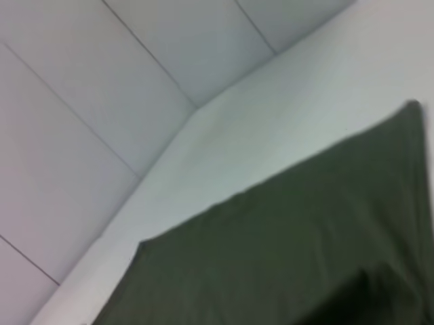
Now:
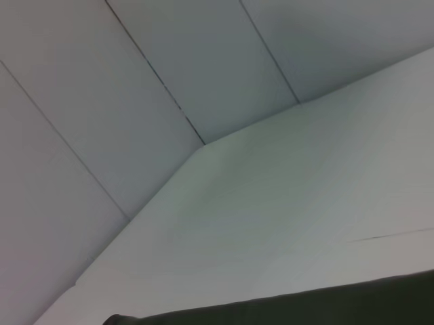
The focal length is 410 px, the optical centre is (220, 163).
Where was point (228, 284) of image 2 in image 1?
[230, 182]
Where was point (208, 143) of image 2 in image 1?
[201, 107]
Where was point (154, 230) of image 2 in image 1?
[165, 176]
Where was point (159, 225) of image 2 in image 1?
[168, 172]
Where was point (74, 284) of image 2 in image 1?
[104, 233]
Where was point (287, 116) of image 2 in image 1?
[266, 67]
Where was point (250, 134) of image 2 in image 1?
[236, 89]
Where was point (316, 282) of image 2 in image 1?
[293, 157]
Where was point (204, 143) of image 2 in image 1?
[197, 107]
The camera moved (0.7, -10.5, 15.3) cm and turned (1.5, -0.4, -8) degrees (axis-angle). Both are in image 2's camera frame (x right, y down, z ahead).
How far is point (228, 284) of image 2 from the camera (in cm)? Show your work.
Same point in image 1: (230, 182)
Lens distortion: small
Without the rotation = (230, 182) rotated by (-1.5, 0.4, 8) degrees = (229, 194)
Shift in y = 194 − 284 = -90 px
Pixels from centre = 194 − 163 = 31 px
Depth = (focal length × move down − pixels from centre × move ahead) / shift = (410 × (-10.5) − 31 × 15.3) / (-90) = (-4305 − 474.3) / (-90) = -4779.3 / (-90) = 53.1 cm
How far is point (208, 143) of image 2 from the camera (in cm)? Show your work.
Same point in image 1: (201, 107)
Lens distortion: small
Without the rotation = (201, 107) rotated by (-1.5, 0.4, 8) degrees = (211, 116)
Shift in y = 116 − 143 = -27 px
Pixels from centre = 116 − 163 = -47 px
Depth = (focal length × move down − pixels from centre × move ahead) / shift = (410 × (-10.5) − (-47) × 15.3) / (-27) = (-4305 − (-719.1)) / (-27) = -3585.9 / (-27) = 132.8 cm
